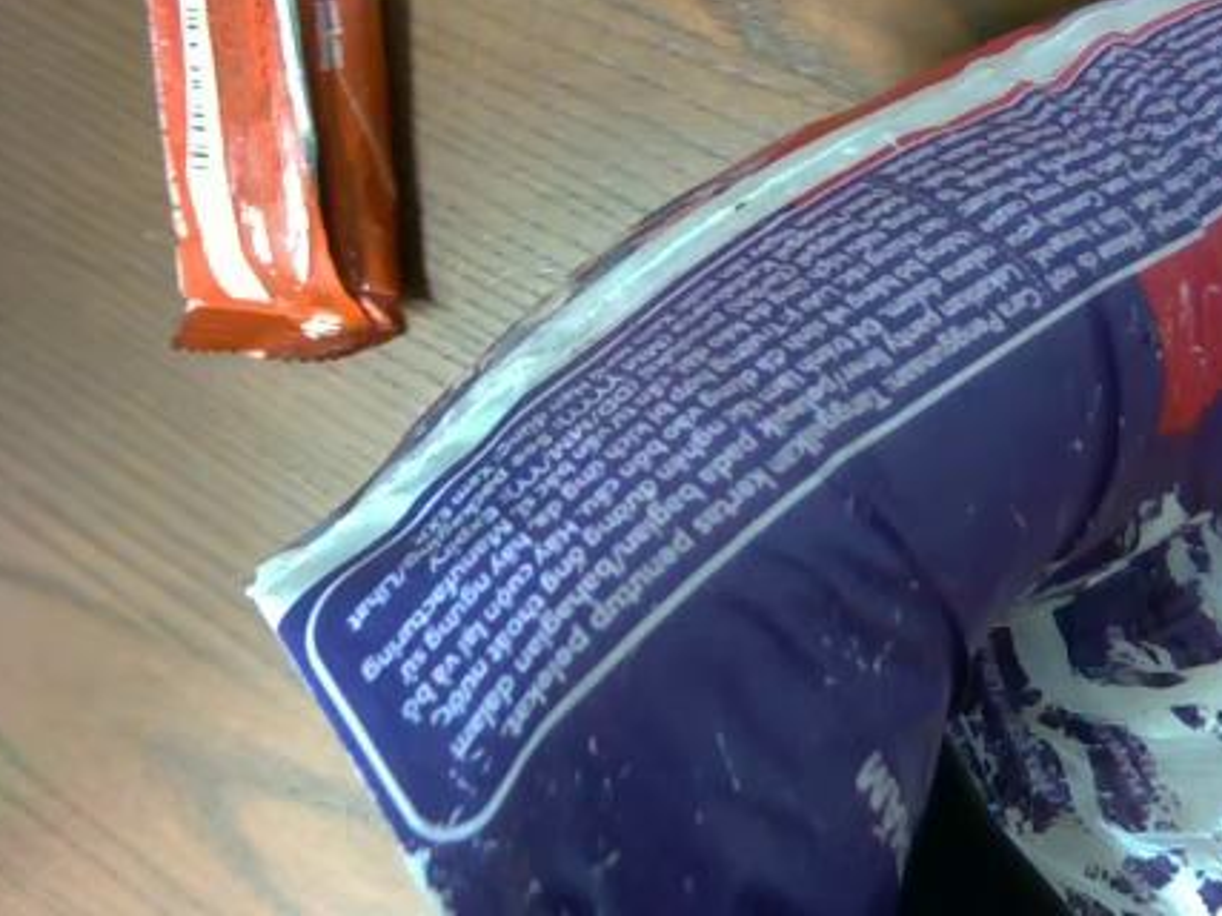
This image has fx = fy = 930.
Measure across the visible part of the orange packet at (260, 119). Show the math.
Actual size ≈ 4.1 cm
Opposite edges: (162, 128), (384, 108)
Apparent size = √((384 - 162)² + (128 - 108)²) = 223 px
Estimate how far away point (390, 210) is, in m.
0.17
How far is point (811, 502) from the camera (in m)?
0.06
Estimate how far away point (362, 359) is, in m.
0.19
